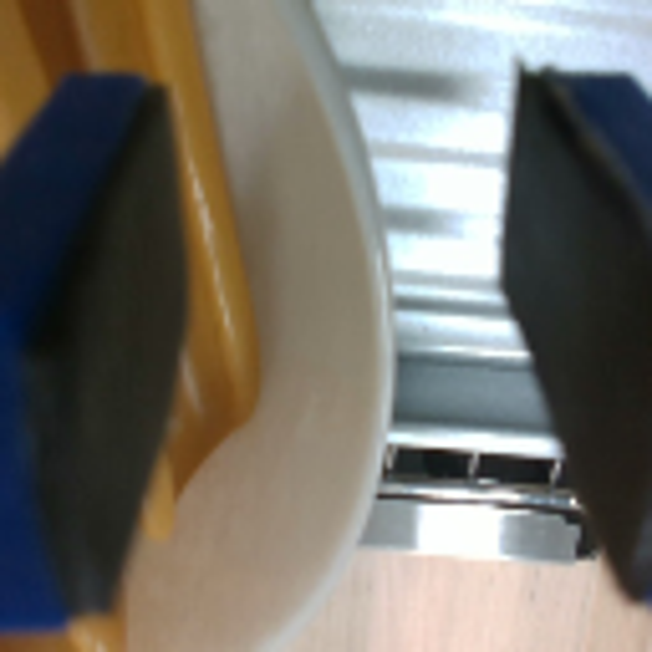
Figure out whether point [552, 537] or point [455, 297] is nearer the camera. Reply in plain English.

Point [455, 297].

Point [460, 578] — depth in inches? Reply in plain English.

Close to 11.0 in.

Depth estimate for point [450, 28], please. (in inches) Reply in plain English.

Close to 7.6 in.

